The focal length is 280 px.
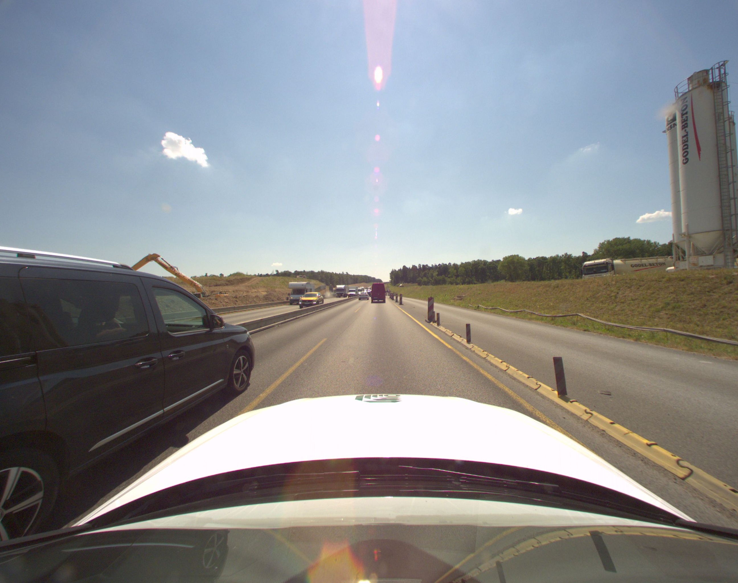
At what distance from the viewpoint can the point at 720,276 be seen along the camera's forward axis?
1109 cm

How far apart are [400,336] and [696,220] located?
1214 inches

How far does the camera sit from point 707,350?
6.90 meters

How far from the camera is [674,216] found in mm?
28138

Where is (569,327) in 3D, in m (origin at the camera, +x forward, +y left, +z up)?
(11.70, -8.26, -1.58)

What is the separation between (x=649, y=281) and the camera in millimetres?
13833

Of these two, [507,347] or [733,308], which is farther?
[733,308]

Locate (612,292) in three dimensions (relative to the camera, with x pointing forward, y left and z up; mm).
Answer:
(15123, -13051, -126)

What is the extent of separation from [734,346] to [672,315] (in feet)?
11.6

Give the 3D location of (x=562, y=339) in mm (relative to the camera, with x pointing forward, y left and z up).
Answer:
(8459, -5773, -1497)

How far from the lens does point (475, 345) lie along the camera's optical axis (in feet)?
25.3

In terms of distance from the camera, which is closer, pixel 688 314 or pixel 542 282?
pixel 688 314

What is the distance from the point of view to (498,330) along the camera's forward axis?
10.5 meters

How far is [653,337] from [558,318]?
5395 mm

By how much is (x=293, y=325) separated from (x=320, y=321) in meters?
1.79

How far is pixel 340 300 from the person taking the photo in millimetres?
34933

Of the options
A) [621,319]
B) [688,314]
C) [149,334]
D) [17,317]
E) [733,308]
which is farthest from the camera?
[621,319]

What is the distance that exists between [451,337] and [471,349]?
6.11 feet

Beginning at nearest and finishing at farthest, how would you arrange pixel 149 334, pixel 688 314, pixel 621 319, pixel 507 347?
pixel 149 334 < pixel 507 347 < pixel 688 314 < pixel 621 319

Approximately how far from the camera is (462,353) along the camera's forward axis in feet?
22.2

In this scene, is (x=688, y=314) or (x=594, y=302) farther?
(x=594, y=302)

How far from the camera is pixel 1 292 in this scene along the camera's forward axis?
167 centimetres

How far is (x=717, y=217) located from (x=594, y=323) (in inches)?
836
